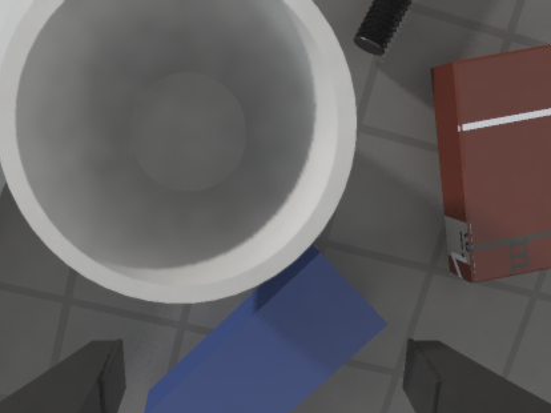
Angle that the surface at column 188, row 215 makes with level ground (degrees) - 75°
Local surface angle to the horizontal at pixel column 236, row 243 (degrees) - 86°
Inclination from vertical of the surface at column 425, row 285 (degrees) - 90°
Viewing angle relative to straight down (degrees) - 11°
